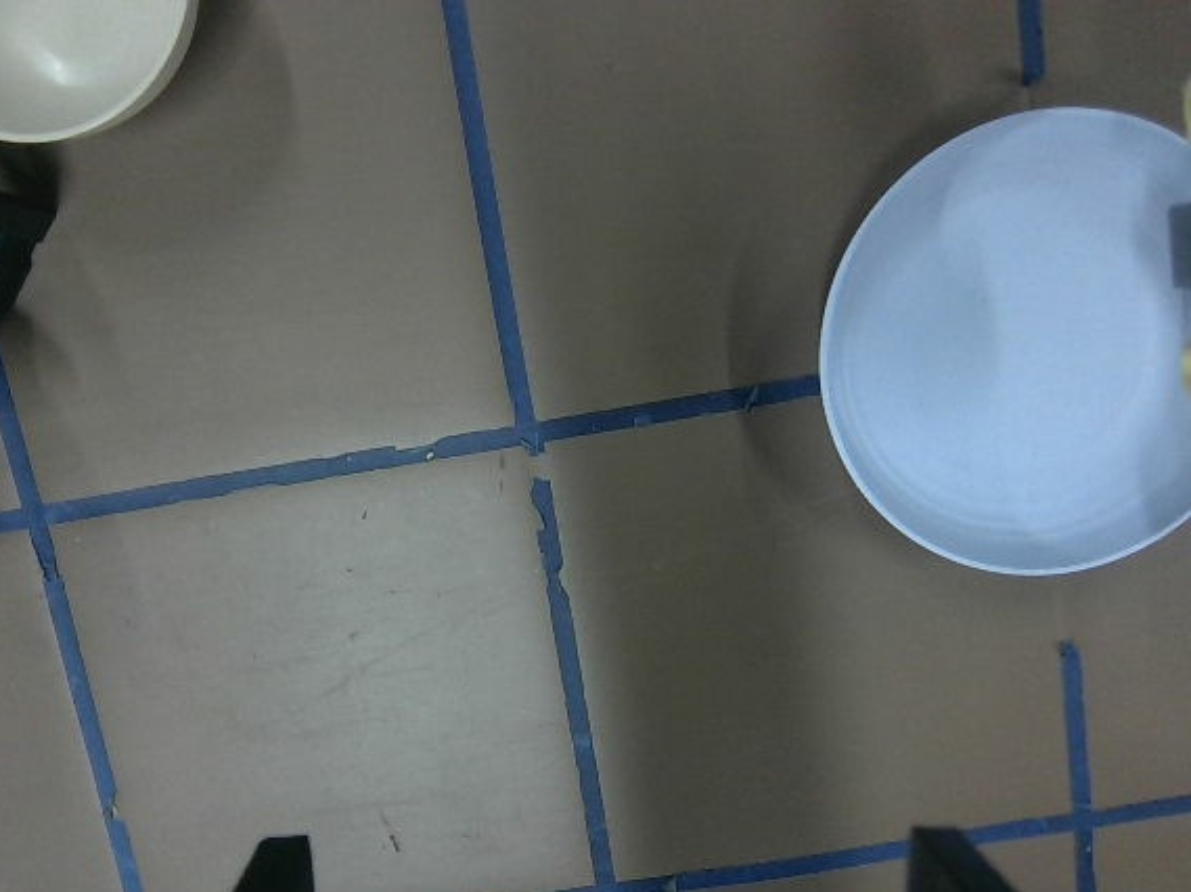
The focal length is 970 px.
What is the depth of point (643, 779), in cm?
48.7
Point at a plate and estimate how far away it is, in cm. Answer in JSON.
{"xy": [1007, 403], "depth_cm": 44.4}
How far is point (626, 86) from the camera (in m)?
0.425
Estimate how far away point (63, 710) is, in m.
0.484
